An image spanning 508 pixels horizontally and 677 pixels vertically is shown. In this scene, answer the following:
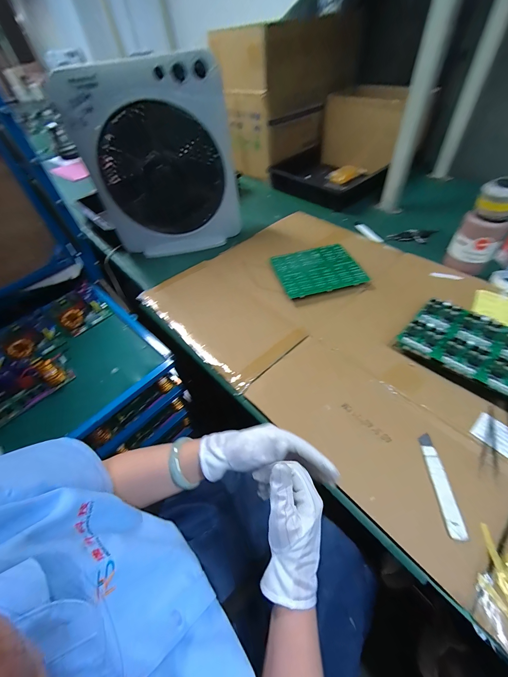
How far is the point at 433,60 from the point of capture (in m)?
0.65

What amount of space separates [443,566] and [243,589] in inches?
9.92

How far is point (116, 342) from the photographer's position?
0.79 meters

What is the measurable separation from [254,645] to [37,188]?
100.1cm

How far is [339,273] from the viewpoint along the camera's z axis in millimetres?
684

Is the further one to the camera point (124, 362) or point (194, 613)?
point (124, 362)

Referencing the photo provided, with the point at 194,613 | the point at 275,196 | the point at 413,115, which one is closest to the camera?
the point at 194,613

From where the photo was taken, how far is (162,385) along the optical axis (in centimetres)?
76.6

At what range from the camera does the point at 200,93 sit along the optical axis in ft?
2.03

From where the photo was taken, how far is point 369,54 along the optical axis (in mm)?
1127

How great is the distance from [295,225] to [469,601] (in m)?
0.90

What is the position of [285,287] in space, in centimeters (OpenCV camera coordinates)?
(7.6, -12.2, 65.5)

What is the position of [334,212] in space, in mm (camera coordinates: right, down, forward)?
(283, -441, 954)

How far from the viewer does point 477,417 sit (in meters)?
0.44

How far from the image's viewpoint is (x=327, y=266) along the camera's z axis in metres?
0.70

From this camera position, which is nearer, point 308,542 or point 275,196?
point 308,542

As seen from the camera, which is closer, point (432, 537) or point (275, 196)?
point (432, 537)

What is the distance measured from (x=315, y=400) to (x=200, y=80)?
2.346 ft

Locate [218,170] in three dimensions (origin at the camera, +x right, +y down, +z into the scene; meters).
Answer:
(-0.100, -0.470, 0.761)

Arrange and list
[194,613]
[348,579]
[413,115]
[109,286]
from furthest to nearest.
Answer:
1. [109,286]
2. [413,115]
3. [348,579]
4. [194,613]

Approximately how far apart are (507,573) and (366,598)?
18.9 cm

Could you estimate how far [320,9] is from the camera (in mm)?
925

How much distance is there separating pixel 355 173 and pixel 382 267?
58.8cm
